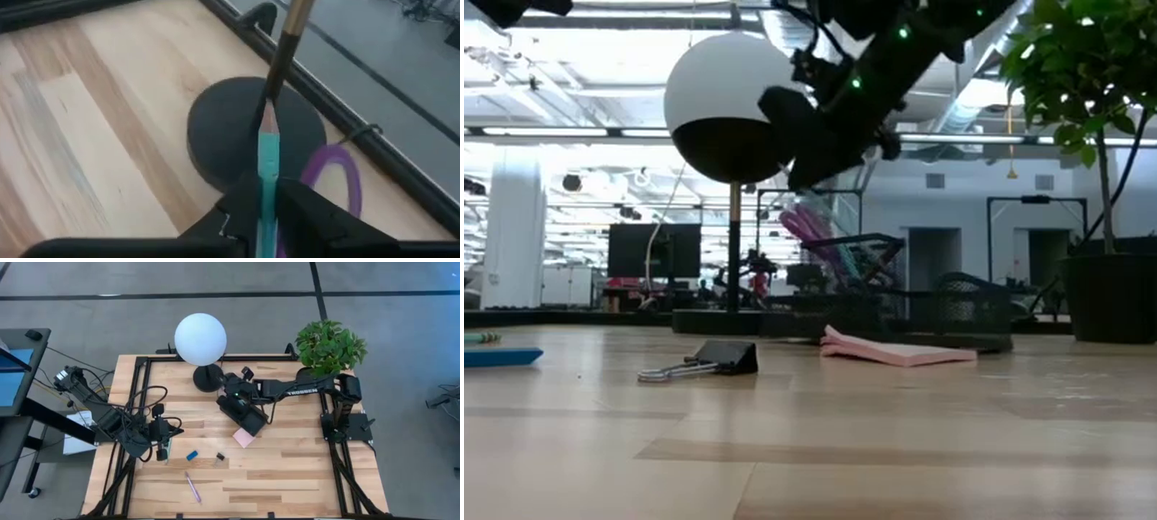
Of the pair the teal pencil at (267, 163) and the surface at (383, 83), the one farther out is the surface at (383, 83).
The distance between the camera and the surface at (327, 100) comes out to 35.3 cm.
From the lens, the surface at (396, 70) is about 181.4 cm away.
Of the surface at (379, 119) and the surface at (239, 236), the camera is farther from the surface at (379, 119).
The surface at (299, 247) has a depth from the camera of 7.5 cm.
